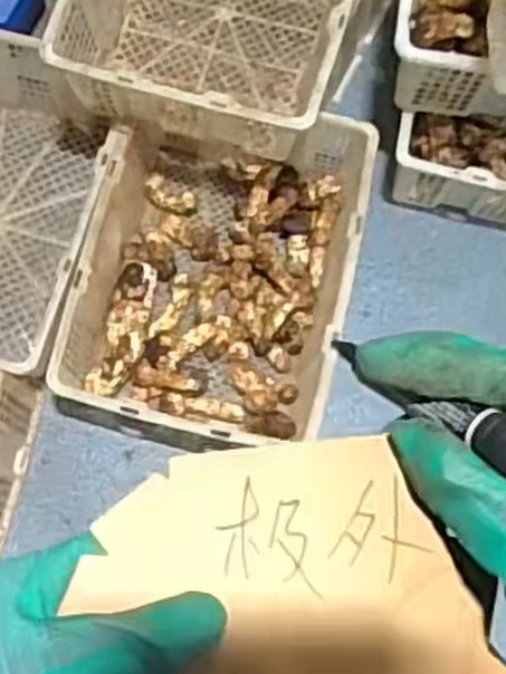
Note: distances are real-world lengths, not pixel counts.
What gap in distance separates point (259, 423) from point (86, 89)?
0.50m

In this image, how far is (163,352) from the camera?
47.30 inches

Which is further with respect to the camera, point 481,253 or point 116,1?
point 481,253

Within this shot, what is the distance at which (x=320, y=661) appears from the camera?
29.6 centimetres

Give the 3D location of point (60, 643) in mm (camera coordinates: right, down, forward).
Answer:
(-60, 95, 272)

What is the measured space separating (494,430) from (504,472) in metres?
0.01

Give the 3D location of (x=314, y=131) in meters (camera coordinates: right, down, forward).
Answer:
(0.088, -0.297, 1.261)

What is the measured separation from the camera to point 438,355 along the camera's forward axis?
30.7cm

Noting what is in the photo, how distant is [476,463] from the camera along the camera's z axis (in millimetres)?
296

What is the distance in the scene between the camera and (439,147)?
3.969 ft

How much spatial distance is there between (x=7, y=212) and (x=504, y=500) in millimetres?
1111

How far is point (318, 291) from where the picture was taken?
1.24 metres

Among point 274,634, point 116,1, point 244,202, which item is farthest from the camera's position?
point 244,202

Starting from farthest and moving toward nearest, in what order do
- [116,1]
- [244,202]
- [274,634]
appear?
[244,202]
[116,1]
[274,634]

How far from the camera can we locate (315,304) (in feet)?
4.06

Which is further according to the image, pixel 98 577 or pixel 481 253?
pixel 481 253

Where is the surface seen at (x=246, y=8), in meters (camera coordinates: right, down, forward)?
(-0.009, -0.459, 1.208)

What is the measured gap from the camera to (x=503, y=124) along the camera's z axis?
1.22 m

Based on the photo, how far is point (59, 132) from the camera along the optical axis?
4.308 feet

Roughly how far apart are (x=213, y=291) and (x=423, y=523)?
94.7 centimetres

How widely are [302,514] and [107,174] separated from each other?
912mm

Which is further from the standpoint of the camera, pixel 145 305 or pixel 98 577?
pixel 145 305

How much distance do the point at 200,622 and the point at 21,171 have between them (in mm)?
1105
